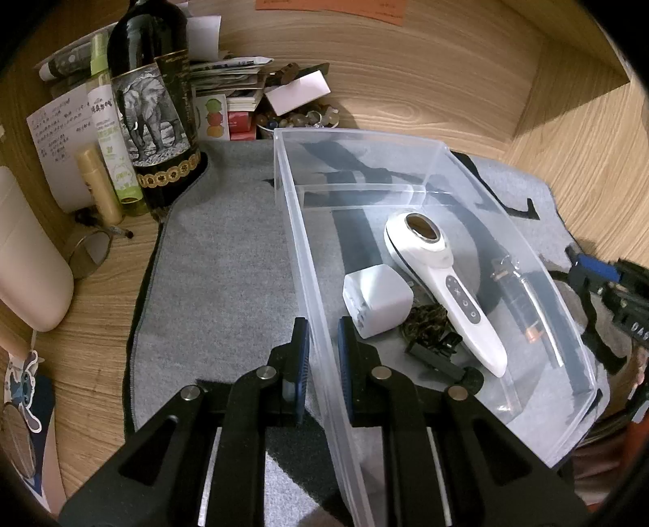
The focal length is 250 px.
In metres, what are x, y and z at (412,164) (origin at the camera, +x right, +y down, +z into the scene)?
(0.087, -0.096, 0.221)

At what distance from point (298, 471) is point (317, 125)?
0.324 m

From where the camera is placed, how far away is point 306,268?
0.102 m

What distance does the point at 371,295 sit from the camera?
0.452ft

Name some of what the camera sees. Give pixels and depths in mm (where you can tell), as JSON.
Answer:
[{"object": "white container", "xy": [29, 264]}, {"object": "grey mat", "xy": [219, 264], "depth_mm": 186}, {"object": "green spray bottle", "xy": [114, 134]}, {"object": "cream tube", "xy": [99, 183]}, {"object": "white charger cube", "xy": [377, 300], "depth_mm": 136}, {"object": "clear plastic bin", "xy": [292, 227]}]

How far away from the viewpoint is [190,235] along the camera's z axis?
19.6 cm

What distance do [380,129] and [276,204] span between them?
265 mm

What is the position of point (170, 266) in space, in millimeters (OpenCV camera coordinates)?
(-127, 3, 178)

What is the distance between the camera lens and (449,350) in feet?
0.474

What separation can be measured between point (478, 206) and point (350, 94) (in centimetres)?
26.6

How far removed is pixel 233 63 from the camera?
0.593 ft

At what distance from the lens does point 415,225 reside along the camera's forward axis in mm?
179

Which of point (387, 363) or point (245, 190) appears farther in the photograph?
point (245, 190)

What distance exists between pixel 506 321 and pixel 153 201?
1.137 ft

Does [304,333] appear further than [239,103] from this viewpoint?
No

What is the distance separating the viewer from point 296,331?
99 millimetres

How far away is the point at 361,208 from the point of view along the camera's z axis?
0.242m

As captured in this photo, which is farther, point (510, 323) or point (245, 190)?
point (245, 190)
